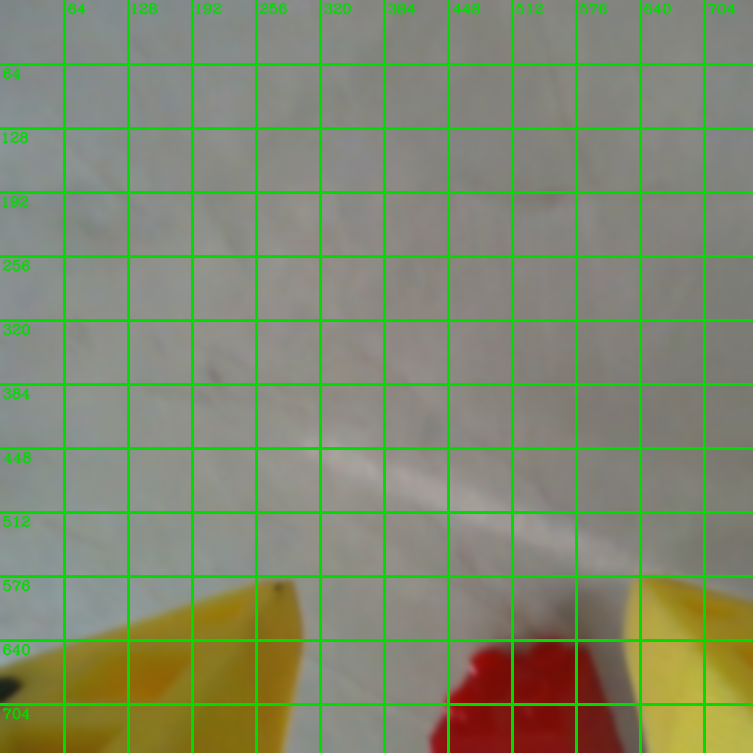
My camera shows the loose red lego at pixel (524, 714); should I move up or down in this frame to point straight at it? Down
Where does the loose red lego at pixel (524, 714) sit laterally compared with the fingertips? Right: 1.4 cm
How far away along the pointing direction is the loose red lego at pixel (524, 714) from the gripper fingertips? About 1.9 cm
